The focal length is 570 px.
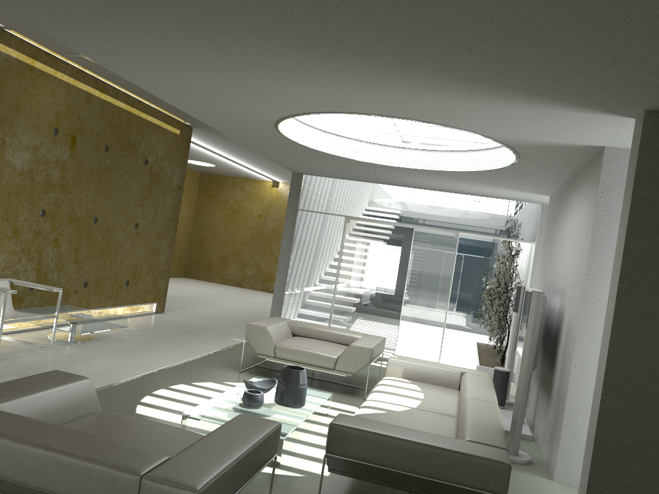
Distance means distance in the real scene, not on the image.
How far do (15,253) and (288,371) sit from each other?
3.85 metres

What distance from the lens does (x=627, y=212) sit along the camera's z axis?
3.56 m

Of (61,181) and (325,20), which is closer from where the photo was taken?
(325,20)

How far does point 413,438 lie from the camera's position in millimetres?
3193

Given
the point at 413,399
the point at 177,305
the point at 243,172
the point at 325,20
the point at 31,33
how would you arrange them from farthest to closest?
the point at 243,172 → the point at 177,305 → the point at 31,33 → the point at 413,399 → the point at 325,20

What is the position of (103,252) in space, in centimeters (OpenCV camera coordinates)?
(-322, 8, 813)

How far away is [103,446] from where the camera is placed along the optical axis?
7.92ft

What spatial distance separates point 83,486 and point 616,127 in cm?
387

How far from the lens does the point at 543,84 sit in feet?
11.0

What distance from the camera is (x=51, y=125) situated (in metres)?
6.80

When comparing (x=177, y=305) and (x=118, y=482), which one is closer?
(x=118, y=482)

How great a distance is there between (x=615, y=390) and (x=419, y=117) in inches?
95.1

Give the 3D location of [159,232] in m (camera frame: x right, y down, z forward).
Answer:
(-2.83, -0.24, 9.52)

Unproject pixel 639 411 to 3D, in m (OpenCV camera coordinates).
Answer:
(1.89, 1.00, 3.47)

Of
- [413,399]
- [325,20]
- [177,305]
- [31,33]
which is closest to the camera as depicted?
[325,20]

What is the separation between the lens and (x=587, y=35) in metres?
2.61

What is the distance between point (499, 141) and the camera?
4.93 m

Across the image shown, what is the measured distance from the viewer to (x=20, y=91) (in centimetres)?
629

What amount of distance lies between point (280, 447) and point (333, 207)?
557 centimetres

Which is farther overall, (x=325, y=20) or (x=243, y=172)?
(x=243, y=172)

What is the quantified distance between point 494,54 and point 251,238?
14.4m

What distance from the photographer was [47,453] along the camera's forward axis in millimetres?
2309

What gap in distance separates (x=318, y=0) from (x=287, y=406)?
3.23 meters
